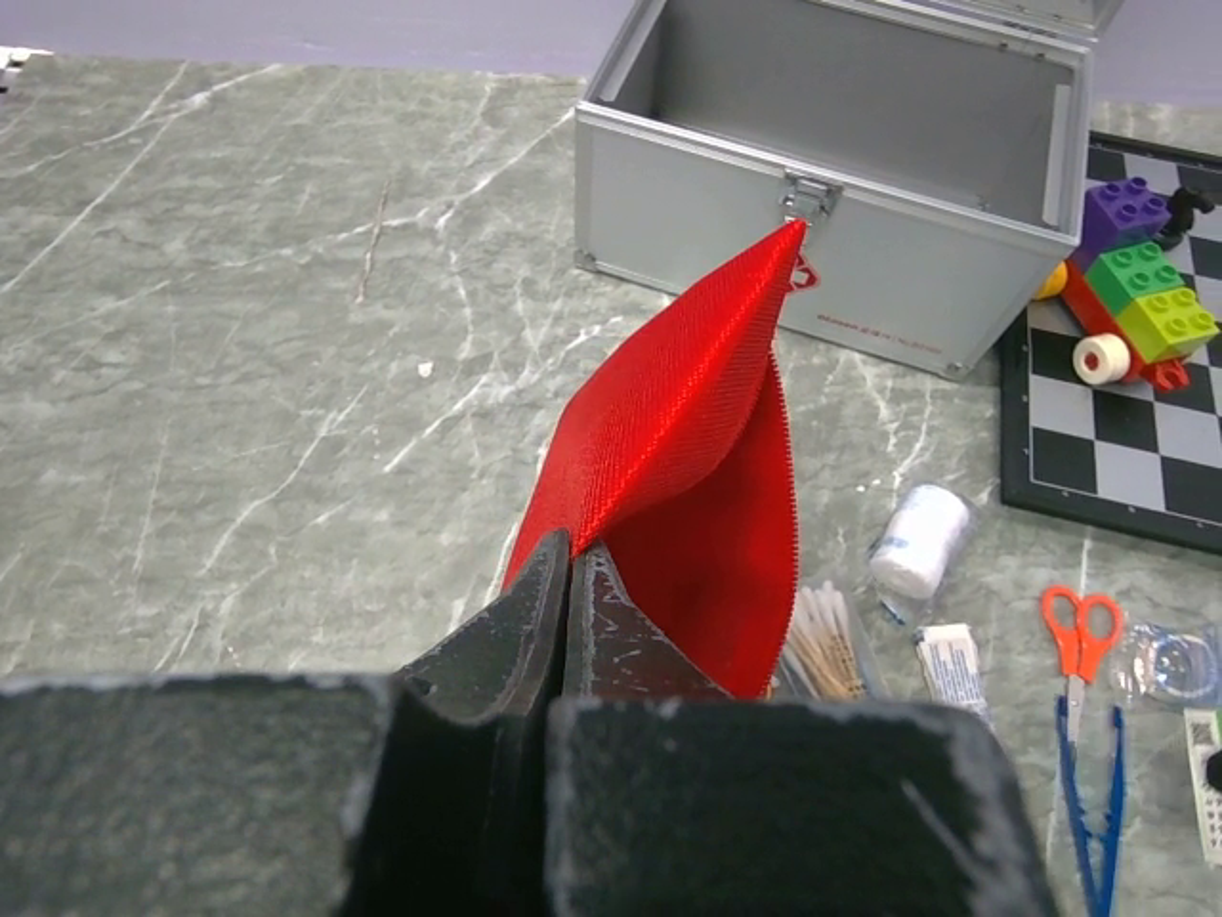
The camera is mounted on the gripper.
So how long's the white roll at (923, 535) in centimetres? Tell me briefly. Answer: Judging from the image, the white roll at (923, 535) is about 6.0 centimetres long.
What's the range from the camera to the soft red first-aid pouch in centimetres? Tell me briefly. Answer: The camera is separated from the soft red first-aid pouch by 14.9 centimetres.
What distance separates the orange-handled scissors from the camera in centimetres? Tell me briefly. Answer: The orange-handled scissors lies at roughly 37.9 centimetres from the camera.
